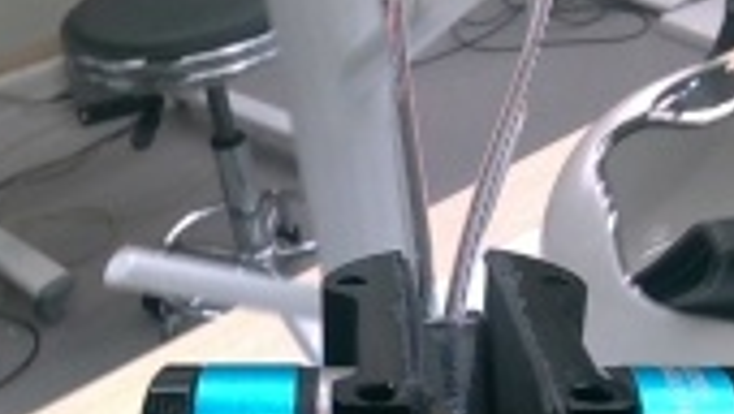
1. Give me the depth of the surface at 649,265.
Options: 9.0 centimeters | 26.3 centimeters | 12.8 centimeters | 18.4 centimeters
26.3 centimeters
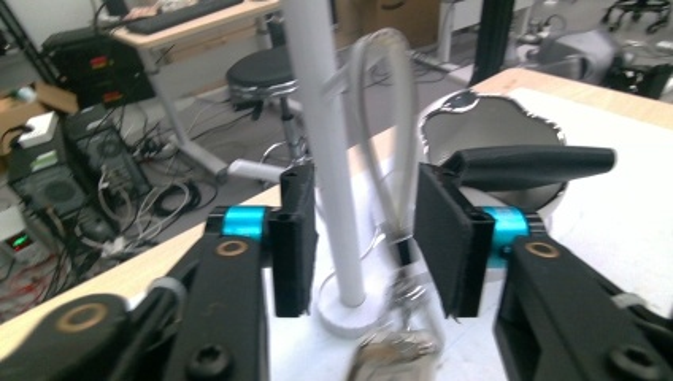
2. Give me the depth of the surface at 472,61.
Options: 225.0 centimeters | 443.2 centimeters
225.0 centimeters
